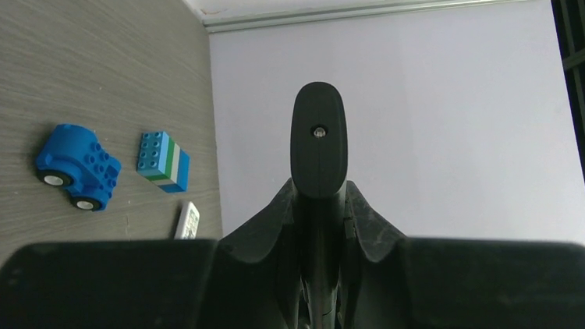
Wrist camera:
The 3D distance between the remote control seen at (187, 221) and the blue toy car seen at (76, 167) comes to 28.2cm.
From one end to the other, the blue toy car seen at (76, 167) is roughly 9.1cm.
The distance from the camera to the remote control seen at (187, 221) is 58.4cm.
